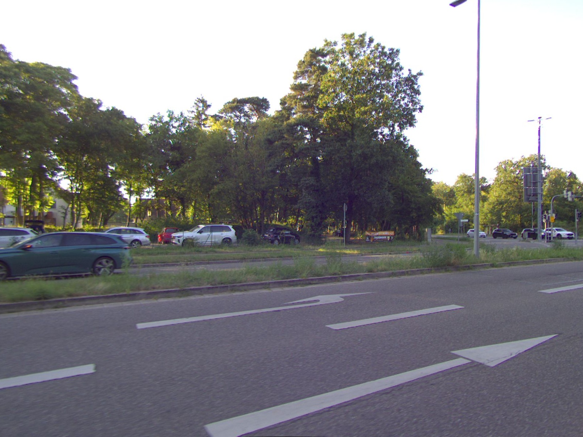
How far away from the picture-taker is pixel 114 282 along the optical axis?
22.6 feet

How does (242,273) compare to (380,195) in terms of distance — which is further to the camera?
(380,195)

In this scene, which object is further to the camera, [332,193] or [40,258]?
[332,193]

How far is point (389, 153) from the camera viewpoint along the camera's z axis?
90.1 feet

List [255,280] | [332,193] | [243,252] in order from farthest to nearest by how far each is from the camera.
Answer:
[332,193]
[243,252]
[255,280]

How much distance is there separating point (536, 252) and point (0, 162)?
34.1m

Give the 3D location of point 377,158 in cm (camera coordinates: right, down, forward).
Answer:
(624, -418, 2615)

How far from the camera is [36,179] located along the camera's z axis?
1423 inches

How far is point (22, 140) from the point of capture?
2869 centimetres

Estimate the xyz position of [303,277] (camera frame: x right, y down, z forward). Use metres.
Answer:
(0.30, 1.38, 8.77)

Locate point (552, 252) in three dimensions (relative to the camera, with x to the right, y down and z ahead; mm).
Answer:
(11169, 1403, 15489)

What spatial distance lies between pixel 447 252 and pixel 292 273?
5.92 metres

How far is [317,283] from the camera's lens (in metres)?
8.54

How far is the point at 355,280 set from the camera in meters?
9.00

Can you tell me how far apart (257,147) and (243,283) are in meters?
26.9

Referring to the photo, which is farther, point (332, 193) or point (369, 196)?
point (332, 193)

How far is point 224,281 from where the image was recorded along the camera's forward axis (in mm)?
7838

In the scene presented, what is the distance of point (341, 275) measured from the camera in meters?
9.42

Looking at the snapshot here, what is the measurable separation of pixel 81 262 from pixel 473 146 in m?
14.3

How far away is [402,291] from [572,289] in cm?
396

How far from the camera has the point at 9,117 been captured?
91.6 ft

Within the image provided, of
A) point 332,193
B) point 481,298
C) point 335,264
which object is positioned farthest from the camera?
point 332,193

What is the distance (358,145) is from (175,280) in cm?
2159
